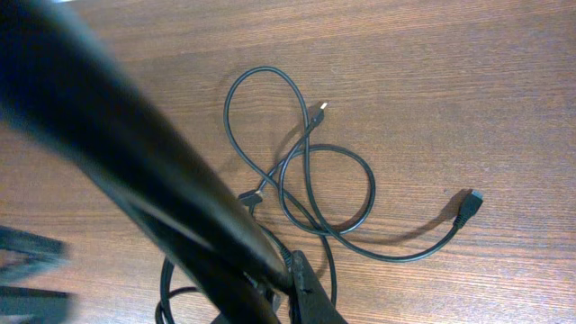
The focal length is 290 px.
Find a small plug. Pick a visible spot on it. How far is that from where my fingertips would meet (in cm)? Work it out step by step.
Where the fingertips would meet: at (284, 268), depth ≈ 9.5 cm
Small plug: at (472, 202), depth ≈ 30.0 cm
Ahead = object depth - fingertip depth = 30.0 - 9.5 = 20.5 cm
Right of the fingertips ≈ 19.4 cm
Down from the fingertips ≈ 0.8 cm
Straight-line distance = sqrt(ahead^2 + right^2 + down^2) = sqrt(20.5^2 + 19.4^2 + 0.8^2) = 28.2 cm
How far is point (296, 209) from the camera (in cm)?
34.6
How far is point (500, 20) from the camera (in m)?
0.35
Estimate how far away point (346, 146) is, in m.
0.35
